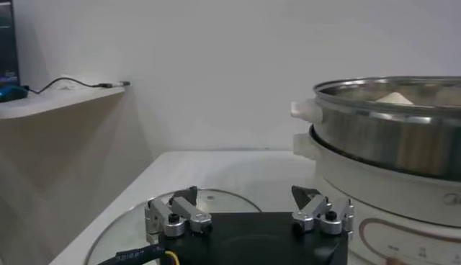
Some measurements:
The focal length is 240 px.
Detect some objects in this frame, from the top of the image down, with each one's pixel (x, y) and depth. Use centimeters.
1. black computer mouse: [8, 93], 48.4 cm
2. stainless steel steamer pot: [423, 137], 23.4 cm
3. white electric cooker: [390, 145], 25.4 cm
4. glass lid: [127, 231], 40.8 cm

